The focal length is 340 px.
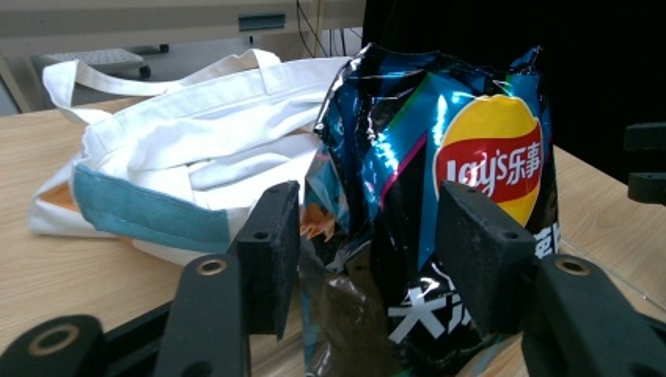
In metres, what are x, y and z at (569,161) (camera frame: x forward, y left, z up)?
(0.465, -0.324, 0.038)

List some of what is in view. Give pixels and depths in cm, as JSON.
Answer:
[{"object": "tote", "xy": [181, 157], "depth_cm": 32.8}, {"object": "bag", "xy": [406, 223], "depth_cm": 11.1}]

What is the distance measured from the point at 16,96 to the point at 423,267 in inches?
59.82

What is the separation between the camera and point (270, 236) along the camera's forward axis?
73 millimetres

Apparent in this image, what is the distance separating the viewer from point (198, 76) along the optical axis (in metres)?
0.481

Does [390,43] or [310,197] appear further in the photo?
[390,43]

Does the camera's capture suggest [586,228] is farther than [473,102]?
Yes

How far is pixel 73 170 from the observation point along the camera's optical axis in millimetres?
184

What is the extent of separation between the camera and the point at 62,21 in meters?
1.098

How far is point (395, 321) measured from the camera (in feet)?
0.408

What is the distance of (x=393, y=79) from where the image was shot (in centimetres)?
12.6

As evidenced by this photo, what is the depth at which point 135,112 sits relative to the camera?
1.001 ft

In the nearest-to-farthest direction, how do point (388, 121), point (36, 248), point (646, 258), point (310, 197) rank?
1. point (388, 121)
2. point (310, 197)
3. point (36, 248)
4. point (646, 258)

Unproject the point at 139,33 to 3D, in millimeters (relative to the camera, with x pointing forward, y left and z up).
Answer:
(1230, 707, 564)

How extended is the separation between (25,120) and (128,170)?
23.5 centimetres

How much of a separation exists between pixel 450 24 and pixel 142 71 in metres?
1.478

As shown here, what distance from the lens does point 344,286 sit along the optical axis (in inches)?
4.94

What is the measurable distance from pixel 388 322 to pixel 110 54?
194.9 centimetres
